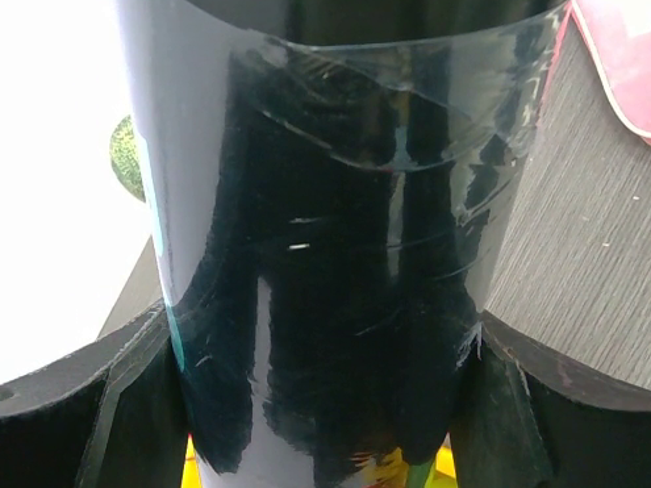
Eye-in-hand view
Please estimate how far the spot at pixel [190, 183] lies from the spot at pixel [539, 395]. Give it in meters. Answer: 0.059
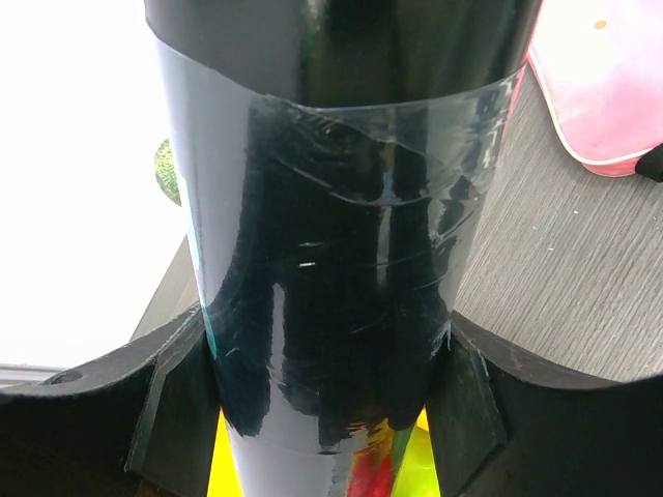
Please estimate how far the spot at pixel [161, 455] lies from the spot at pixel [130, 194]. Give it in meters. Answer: 0.639
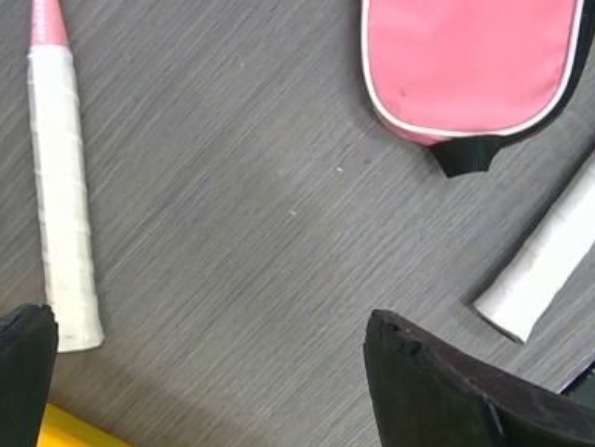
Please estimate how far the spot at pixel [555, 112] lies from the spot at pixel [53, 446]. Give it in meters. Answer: 0.292
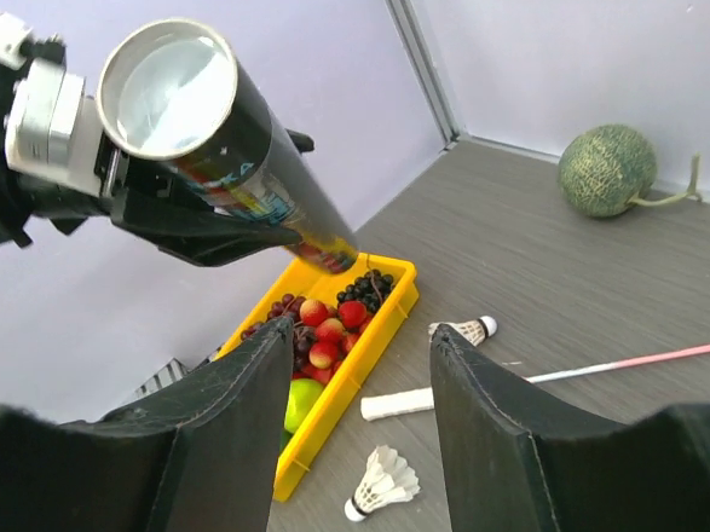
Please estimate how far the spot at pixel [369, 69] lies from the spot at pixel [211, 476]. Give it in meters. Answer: 0.893
